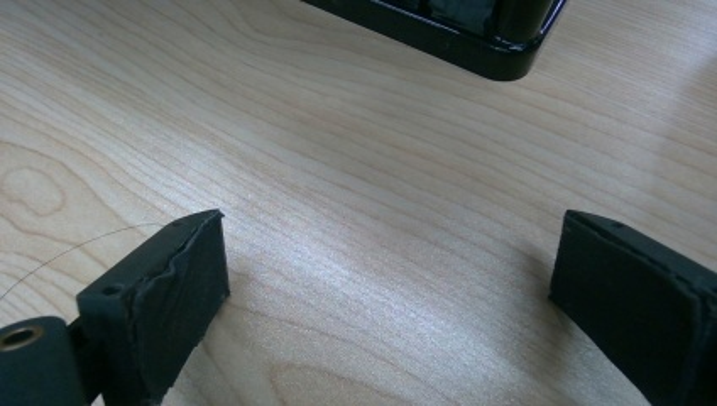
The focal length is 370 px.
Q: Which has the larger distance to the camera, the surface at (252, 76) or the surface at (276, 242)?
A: surface at (252, 76)
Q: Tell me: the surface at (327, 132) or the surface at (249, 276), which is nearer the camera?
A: surface at (249, 276)
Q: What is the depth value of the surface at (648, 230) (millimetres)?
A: 105
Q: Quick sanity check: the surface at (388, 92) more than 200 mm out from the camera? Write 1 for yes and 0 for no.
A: 0
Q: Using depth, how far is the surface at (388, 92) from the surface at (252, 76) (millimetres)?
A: 50
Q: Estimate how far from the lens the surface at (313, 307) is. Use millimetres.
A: 96
